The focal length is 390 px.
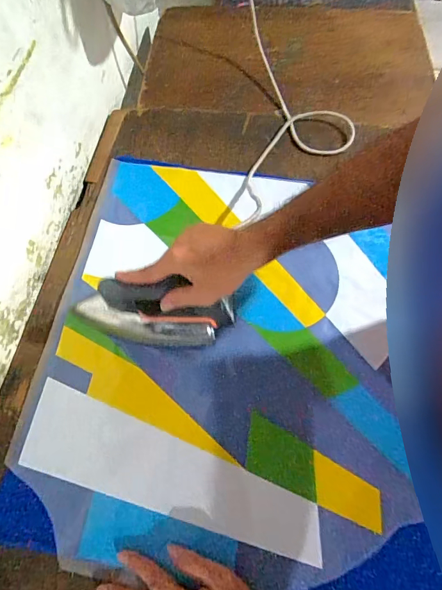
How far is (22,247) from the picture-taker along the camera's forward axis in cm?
52.3

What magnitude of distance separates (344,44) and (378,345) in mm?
631

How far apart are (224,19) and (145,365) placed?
2.490 feet

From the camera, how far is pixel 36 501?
0.500 m

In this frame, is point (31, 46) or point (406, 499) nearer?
point (31, 46)

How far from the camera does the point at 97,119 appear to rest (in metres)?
0.684

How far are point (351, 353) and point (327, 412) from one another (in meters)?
0.087

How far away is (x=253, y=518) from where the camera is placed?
1.635 feet

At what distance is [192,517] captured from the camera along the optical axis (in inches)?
19.42

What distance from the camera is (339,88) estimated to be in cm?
73.9

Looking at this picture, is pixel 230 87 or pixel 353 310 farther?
pixel 230 87

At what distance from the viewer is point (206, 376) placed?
55.0 cm

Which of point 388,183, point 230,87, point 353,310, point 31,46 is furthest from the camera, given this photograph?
point 230,87

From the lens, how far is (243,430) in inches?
20.95

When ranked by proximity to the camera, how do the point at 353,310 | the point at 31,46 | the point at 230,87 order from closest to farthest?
the point at 31,46
the point at 353,310
the point at 230,87

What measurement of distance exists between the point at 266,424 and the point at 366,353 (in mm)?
168

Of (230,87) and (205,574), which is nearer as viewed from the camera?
(205,574)

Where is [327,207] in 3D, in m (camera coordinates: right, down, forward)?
(0.109, -0.093, 0.407)

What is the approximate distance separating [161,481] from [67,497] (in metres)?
0.115

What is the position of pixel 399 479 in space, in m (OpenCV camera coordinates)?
(0.210, 0.214, 0.512)

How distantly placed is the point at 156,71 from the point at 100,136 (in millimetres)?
195

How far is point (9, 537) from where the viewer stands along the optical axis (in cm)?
48.4

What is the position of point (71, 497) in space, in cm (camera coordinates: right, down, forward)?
(-18.4, 24.3, 49.6)
